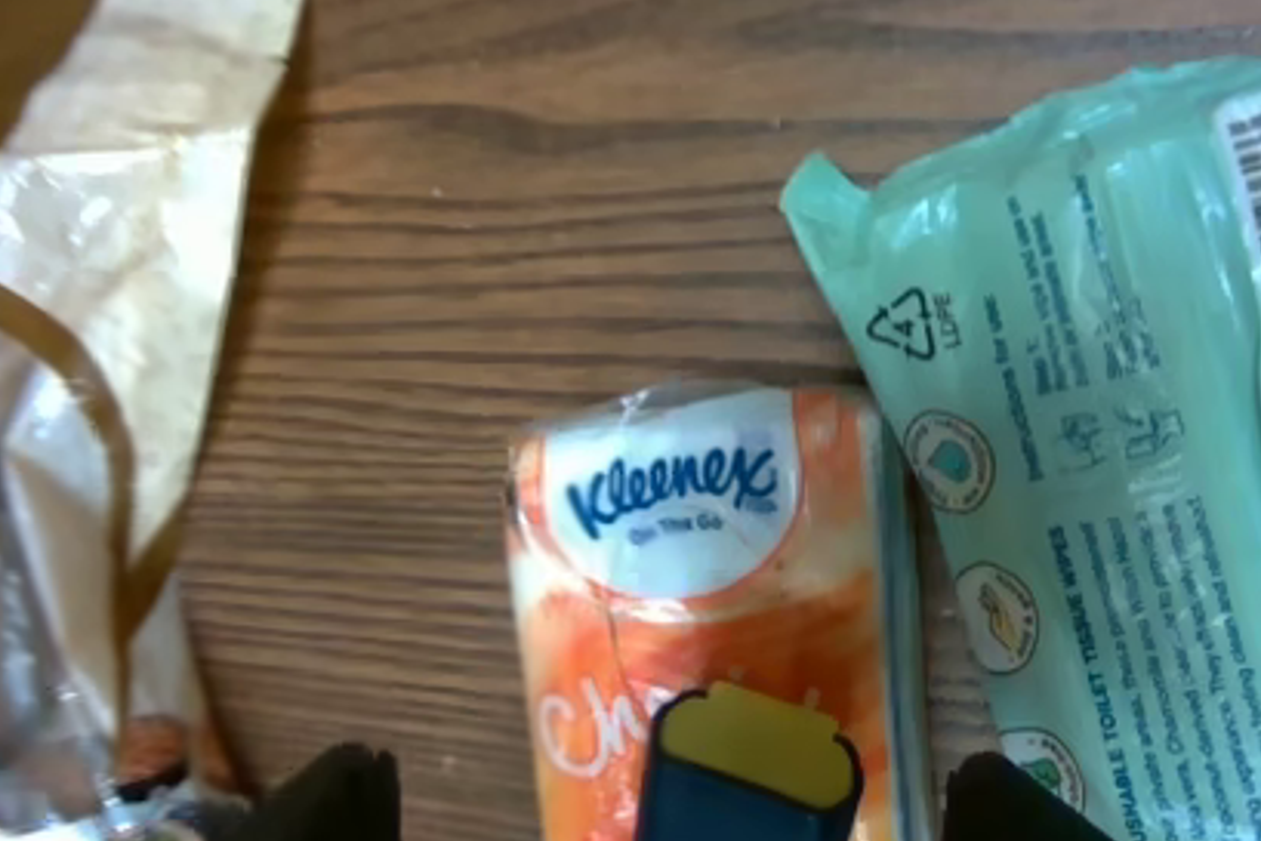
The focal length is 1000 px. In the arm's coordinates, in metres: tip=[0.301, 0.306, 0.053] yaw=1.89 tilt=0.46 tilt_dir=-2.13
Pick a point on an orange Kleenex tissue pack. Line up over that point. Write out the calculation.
Orange Kleenex tissue pack: at (710, 543)
Spot straight below the gripper: (730, 726)
Gap right in the image: about -0.006 m
Gap up in the image: about 0.019 m
Image right, in the arm's axes = (cos(yaw), sin(yaw)) = (cos(1.89), sin(1.89)) = (-0.314, 0.949)
Image up, in the arm's axes = (-sin(yaw), cos(yaw)) = (-0.949, -0.314)
Move = gap right * image right + gap up * image up = -0.006 * (-0.314, 0.949) + 0.019 * (-0.949, -0.314) = (-0.016, -0.012) m
New position = tip + move = (0.301, 0.306) + (-0.016, -0.012) = (0.285, 0.294) m
Distance to move = sqrt((-0.016)^2 + (-0.012)^2) = 0.02000 m
Lined up before moving (within 0.02 m)? 0.02000 >= 0.02, so no
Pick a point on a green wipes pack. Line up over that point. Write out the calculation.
Green wipes pack: at (1163, 294)
Spot straight below the gripper: (730, 726)
Gap right in the image: about 0.046 m
Gap up in the image: about 0.050 m
Image right, in the arm's axes = (cos(yaw), sin(yaw)) = (cos(1.89), sin(1.89)) = (-0.314, 0.949)
Image up, in the arm's axes = (-sin(yaw), cos(yaw)) = (-0.949, -0.314)
Move = gap right * image right + gap up * image up = 0.046 * (-0.314, 0.949) + 0.050 * (-0.949, -0.314) = (-0.062, 0.028) m
New position = tip + move = (0.301, 0.306) + (-0.062, 0.028) = (0.239, 0.334) m
Distance to move = sqrt((-0.062)^2 + 0.028^2) = 0.068 m
Lined up before moving (within 0.02 m)? 0.068 >= 0.02, so no
